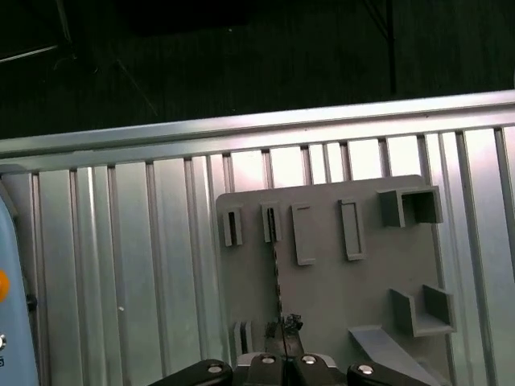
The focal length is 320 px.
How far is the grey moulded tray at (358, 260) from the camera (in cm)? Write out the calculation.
Real span ≈ 21.0 cm
Edges: (224, 299), (437, 278)
Span in pixels = √((437 - 224)² + (299 - 278)²) = 214 px
Distance from the camera = focal length × real span / span in pixels = 320 × 21.0 / 214 = 31.4 cm
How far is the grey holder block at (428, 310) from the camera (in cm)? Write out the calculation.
Real span ≈ 5.1 cm
Edges: (394, 313), (453, 308)
Span in pixels = √((453 - 394)² + (313 - 308)²) = 59 px
Distance from the camera = focal length × real span / span in pixels = 320 × 5.1 / 59 = 27.7 cm
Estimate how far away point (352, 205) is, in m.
0.305
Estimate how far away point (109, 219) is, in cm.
32.0
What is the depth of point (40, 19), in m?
1.055
